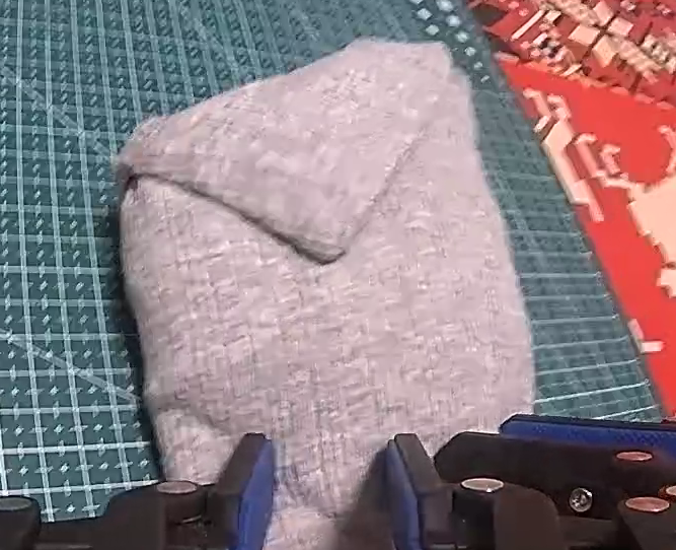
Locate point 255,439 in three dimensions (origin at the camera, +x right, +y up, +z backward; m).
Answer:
(-0.015, -0.031, -0.139)

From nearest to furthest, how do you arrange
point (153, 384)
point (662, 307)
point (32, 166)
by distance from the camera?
point (153, 384) → point (32, 166) → point (662, 307)

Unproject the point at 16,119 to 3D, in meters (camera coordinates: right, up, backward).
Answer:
(-0.099, 0.048, -0.215)

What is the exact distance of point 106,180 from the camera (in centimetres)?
21.9

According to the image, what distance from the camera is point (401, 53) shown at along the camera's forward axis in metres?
0.23

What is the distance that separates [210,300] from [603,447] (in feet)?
0.30

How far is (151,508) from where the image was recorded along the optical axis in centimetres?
9.4

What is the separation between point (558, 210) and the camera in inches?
12.60

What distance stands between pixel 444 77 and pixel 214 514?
175 mm

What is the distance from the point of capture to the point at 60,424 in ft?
0.56

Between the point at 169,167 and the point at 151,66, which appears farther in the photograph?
the point at 151,66

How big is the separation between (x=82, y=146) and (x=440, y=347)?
124 millimetres

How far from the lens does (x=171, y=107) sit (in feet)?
0.81

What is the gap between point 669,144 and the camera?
420 mm

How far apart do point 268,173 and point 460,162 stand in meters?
0.07

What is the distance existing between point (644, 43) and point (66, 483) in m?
0.49

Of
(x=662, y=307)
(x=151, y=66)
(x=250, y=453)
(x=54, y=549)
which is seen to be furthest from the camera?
(x=662, y=307)

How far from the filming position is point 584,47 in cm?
43.7

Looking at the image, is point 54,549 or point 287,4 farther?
point 287,4

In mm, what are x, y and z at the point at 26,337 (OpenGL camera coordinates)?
(-79, -16, -180)

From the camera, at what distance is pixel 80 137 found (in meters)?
0.22

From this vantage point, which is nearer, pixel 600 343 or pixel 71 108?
pixel 71 108

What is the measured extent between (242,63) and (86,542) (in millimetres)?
221
